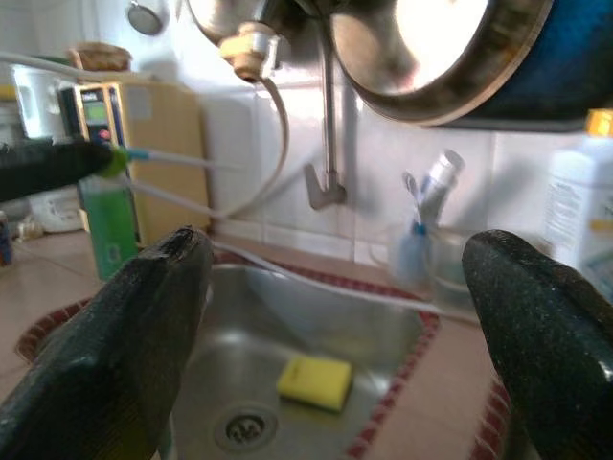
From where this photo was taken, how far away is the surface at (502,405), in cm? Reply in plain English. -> The distance from the camera to the surface at (502,405) is 31.8 cm.
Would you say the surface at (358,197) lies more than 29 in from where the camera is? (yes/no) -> No.
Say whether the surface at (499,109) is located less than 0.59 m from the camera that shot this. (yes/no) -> Yes.
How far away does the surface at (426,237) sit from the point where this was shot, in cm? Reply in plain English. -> Looking through the camera, the surface at (426,237) is about 48.2 cm away.
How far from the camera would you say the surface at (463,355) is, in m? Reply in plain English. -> The surface at (463,355) has a depth from the camera of 0.377 m.
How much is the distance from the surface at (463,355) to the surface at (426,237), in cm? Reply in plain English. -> The vector from the surface at (463,355) to the surface at (426,237) has a length of 15.3 cm.
